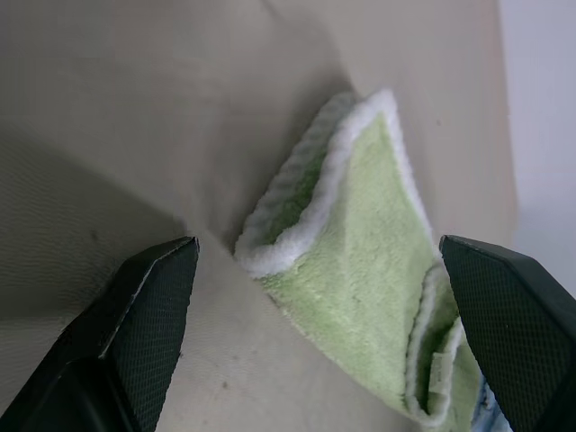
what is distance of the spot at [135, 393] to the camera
6.3 centimeters
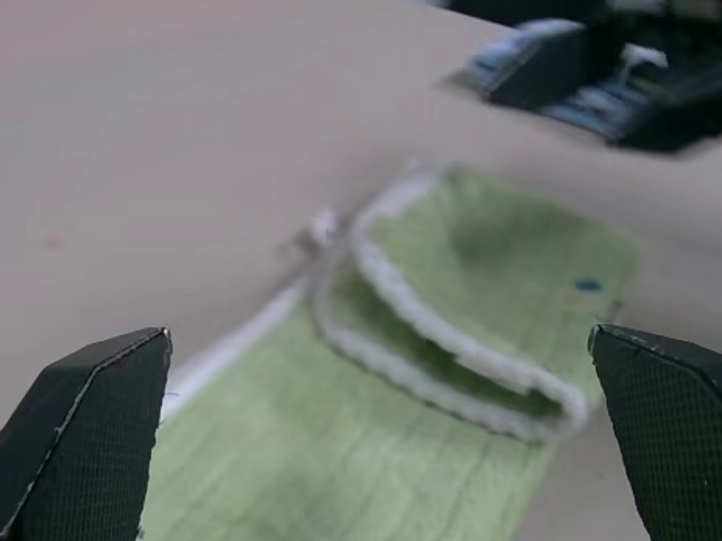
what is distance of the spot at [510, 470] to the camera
18.5 centimeters
